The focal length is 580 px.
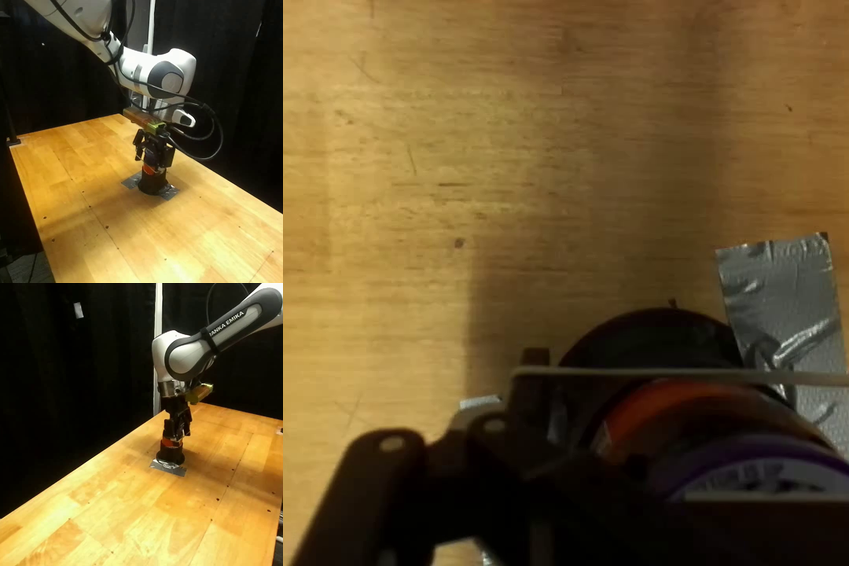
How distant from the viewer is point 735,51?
0.232 meters

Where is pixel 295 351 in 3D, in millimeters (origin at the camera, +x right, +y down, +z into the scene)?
(-111, 28, 243)

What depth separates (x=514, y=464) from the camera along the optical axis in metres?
0.096

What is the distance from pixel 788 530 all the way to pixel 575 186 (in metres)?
0.173

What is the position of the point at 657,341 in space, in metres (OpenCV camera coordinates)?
(0.036, 0.023, 0.222)

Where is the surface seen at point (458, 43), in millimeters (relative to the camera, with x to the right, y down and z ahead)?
(-43, -96, 234)

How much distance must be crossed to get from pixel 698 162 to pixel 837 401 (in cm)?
11.4

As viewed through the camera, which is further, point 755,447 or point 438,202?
point 438,202

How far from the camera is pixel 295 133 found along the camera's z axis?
0.781ft

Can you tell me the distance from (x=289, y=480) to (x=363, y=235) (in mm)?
107

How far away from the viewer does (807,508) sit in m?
0.088

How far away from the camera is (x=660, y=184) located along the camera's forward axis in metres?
0.235

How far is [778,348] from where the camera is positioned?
0.235 m

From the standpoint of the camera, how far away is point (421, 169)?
0.780ft

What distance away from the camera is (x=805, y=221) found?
235mm

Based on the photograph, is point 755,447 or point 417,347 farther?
point 417,347

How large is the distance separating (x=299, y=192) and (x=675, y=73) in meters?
0.160

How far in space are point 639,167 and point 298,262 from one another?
0.474 feet

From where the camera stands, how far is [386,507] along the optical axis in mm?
90

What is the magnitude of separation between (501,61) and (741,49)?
0.319 ft
